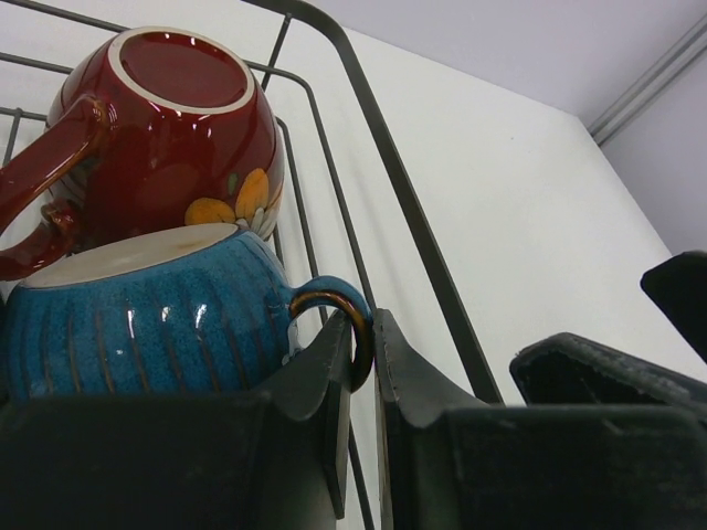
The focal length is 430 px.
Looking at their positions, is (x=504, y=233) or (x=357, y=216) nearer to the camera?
(x=357, y=216)

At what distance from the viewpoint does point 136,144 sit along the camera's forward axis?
5.76 inches

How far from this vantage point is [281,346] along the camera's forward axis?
125 millimetres

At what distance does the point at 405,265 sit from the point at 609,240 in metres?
0.304

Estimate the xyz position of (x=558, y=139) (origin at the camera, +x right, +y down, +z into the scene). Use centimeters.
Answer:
(27.4, -17.4, 59.0)

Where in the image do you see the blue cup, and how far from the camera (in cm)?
(145,315), 10.7 cm

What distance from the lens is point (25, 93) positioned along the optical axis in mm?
258

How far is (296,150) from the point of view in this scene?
1.106 ft

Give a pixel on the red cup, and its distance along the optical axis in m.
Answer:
(177, 131), 0.149 m

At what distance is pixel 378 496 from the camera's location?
0.215 meters

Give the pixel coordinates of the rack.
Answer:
(389,156)

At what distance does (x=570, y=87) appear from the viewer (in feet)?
2.098

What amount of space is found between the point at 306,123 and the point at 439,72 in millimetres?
258

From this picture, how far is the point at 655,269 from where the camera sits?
0.319ft

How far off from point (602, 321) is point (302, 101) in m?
0.336

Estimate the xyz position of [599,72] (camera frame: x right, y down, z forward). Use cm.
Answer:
(35.1, -28.3, 62.5)

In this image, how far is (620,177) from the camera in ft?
2.221

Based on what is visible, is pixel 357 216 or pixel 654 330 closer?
pixel 357 216

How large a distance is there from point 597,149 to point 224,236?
0.671m

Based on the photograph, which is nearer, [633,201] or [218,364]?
[218,364]
